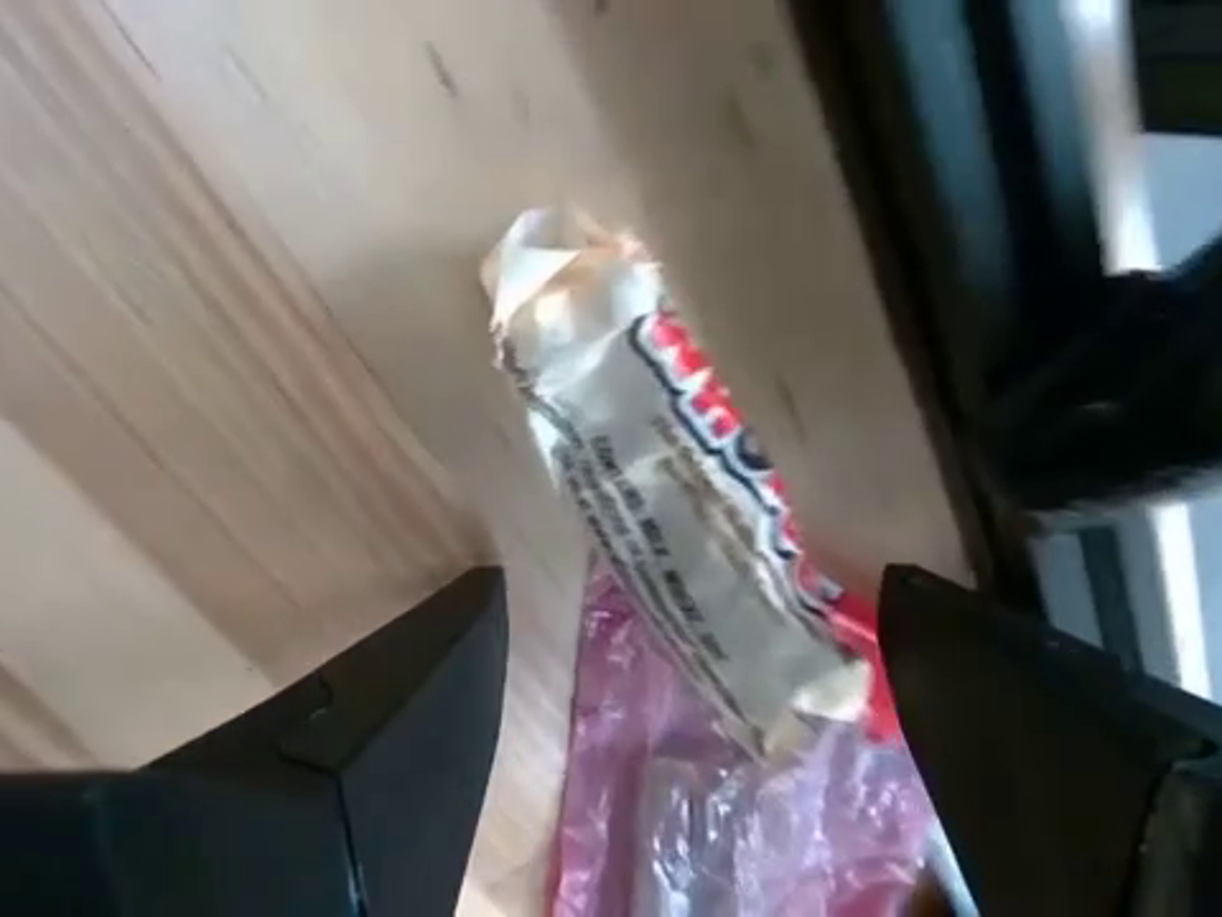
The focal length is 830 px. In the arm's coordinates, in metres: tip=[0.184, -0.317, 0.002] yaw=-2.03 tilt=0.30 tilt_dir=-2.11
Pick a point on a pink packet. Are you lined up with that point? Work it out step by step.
Pink packet: at (701, 790)
Where the gripper would land: (707, 599)
Error right in the image ≈ 0.002 m
Error up in the image ≈ -0.038 m
Image right, in the arm's axes = (cos(yaw), sin(yaw)) = (cos(-2.03), sin(-2.03)) = (-0.443, -0.896)
Image up, in the arm's axes = (-sin(yaw), cos(yaw)) = (0.896, -0.443)
Move = error right · image right + error up · image up = 0.002 · (-0.443, -0.896) + (-0.038) · (0.896, -0.443) = (-0.035, 0.015) m
Goal = tip + move = (0.184, -0.317) + (-0.035, 0.015) = (0.149, -0.302) m
Length of the move = √((-0.035)² + 0.015²) = 0.038 m
Lined up (within 0.02 m)? 0.038 ≥ 0.02, so no
